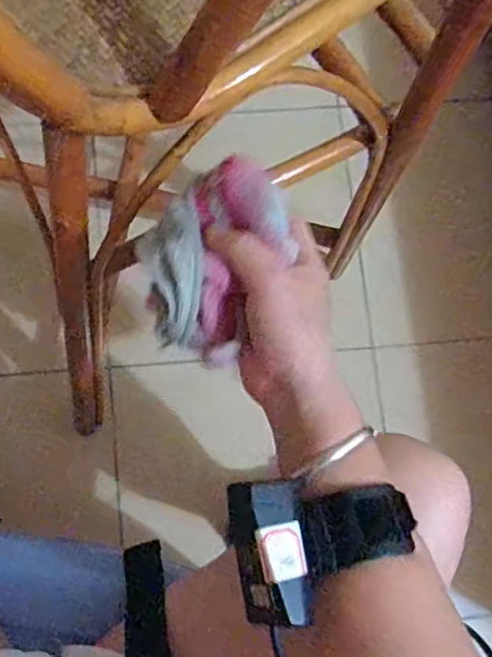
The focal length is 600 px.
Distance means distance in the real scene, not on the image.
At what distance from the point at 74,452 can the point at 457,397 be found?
64.6cm

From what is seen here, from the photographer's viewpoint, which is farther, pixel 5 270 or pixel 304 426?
pixel 5 270

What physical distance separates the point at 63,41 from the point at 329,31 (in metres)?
0.163

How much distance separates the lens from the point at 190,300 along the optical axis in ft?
1.174

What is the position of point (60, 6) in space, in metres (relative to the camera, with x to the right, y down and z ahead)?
(-0.113, -0.192, 0.366)

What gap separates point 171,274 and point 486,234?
0.797 meters

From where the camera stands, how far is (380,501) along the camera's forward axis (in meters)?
0.310

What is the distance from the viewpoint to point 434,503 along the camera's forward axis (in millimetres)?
390

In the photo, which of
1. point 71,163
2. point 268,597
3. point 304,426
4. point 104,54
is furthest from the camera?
point 71,163

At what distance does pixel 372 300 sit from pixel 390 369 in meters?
0.102

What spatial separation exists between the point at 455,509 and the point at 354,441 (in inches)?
4.17

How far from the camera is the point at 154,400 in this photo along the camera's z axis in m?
0.808

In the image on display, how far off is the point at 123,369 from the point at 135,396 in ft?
0.133

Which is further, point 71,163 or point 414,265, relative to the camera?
point 414,265

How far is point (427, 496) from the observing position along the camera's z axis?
392mm

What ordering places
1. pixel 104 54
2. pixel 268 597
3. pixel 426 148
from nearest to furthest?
1. pixel 268 597
2. pixel 104 54
3. pixel 426 148

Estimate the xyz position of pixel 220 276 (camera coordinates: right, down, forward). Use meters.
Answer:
(-0.016, -0.030, 0.359)

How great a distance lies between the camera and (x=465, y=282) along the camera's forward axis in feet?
3.453

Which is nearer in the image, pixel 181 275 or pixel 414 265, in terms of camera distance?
pixel 181 275

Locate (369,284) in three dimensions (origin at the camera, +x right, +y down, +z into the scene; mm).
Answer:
(173, -60, 919)

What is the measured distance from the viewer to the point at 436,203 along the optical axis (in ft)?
3.493

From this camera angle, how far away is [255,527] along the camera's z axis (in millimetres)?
286

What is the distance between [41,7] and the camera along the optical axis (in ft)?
1.197
